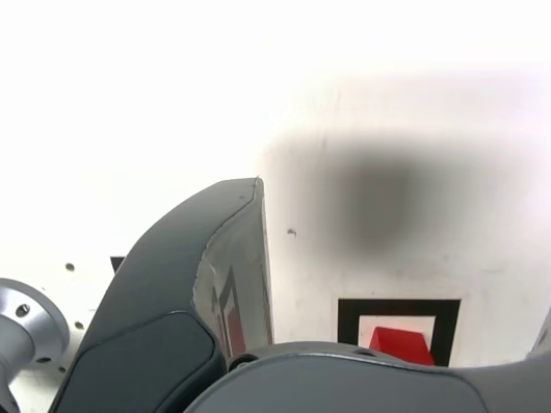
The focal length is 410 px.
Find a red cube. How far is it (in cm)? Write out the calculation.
Pixel: (403, 343)
Edge pixels: (371, 339), (428, 350)
Apparent size = sqrt((428 - 371)^2 + (350 - 339)^2) = 58 px
True size: about 4.6 cm
Depth = focal length * true size / apparent size = 410 * 4.6 / 58 = 32.5 cm
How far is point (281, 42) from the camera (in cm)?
25.4
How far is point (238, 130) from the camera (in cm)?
28.3
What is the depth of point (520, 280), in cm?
31.0
